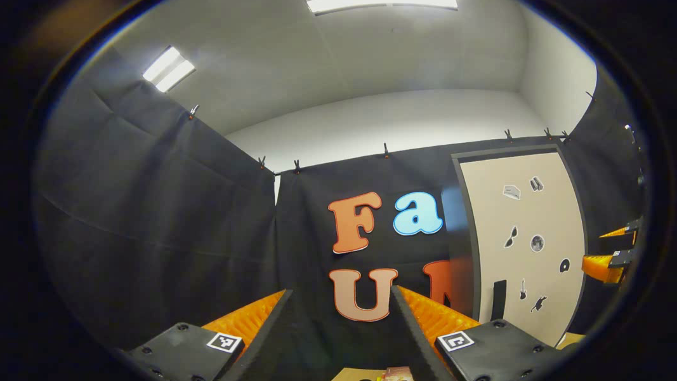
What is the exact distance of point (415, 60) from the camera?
4.483 ft

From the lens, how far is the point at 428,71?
1474mm

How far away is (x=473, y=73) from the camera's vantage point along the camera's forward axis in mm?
1366

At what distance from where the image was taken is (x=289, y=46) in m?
1.196

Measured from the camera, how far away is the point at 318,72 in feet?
4.977

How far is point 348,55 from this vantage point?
135.8cm

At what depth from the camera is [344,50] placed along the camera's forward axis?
1.303m

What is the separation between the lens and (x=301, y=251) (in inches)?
28.15
